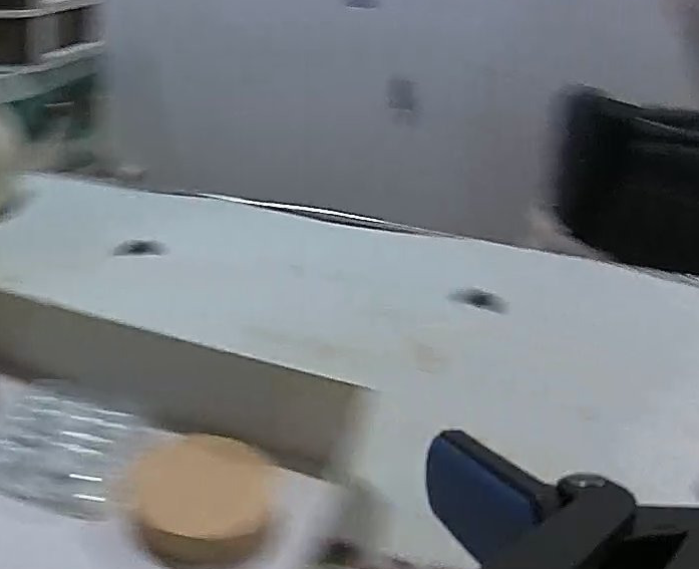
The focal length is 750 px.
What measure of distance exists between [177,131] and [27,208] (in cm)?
72.5

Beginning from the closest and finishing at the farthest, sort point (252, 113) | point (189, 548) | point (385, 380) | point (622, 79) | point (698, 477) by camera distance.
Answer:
point (189, 548) < point (698, 477) < point (385, 380) < point (622, 79) < point (252, 113)

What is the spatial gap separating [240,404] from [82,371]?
0.309 ft

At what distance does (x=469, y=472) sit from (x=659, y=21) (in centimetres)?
111.3

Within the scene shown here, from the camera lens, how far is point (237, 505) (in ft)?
1.034

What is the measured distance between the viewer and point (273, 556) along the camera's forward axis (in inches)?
12.29

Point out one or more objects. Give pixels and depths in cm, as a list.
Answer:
- box (166, 358): 36.9 cm
- cork lid (202, 500): 31.5 cm
- case (66, 450): 33.5 cm

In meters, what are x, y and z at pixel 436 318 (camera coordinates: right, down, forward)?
(0.060, 0.023, 0.510)

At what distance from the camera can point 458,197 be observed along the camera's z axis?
1234 mm

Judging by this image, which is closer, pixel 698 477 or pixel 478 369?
pixel 698 477

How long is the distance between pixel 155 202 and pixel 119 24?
756 mm

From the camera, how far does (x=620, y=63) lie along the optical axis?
3.532 feet

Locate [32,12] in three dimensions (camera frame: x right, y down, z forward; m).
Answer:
(-0.482, -0.428, 1.036)

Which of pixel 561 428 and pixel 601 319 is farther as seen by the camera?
pixel 601 319

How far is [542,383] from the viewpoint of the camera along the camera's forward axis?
450 millimetres

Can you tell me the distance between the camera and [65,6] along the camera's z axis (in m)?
1.122

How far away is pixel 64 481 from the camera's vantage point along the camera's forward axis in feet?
1.046

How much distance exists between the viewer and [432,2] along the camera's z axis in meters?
1.114
